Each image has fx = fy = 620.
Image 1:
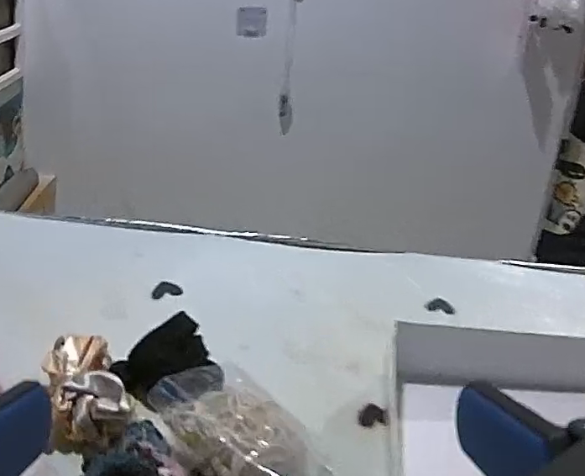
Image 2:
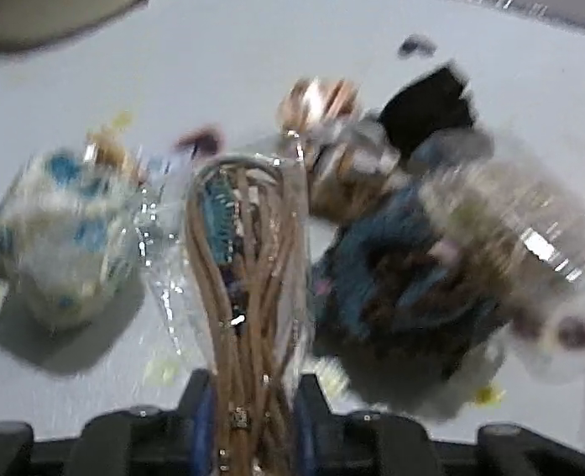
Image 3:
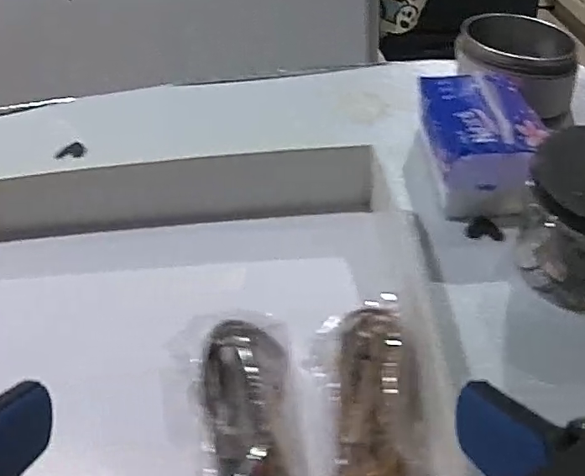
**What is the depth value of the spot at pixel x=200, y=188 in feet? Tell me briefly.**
Looks like 1.5 ft.

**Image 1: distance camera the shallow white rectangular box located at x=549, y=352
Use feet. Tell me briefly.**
Looks like 1.6 ft.

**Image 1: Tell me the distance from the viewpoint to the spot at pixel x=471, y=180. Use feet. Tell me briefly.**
That's 4.3 ft.

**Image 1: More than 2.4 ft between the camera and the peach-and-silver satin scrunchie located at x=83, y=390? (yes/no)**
No.

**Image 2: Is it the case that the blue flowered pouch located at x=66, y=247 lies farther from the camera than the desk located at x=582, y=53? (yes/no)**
No.

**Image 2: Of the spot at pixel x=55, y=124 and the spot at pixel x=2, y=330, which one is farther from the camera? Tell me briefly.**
The spot at pixel x=55, y=124, by depth.

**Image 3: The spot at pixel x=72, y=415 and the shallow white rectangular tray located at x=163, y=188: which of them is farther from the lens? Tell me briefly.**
I think the shallow white rectangular tray located at x=163, y=188.

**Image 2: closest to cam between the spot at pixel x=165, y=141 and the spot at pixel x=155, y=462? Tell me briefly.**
I'd say the spot at pixel x=155, y=462.

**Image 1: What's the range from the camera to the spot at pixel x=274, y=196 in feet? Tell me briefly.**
It's 4.4 ft away.

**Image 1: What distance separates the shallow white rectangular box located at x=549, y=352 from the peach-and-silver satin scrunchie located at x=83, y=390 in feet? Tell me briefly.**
Straight line: 1.2 ft.

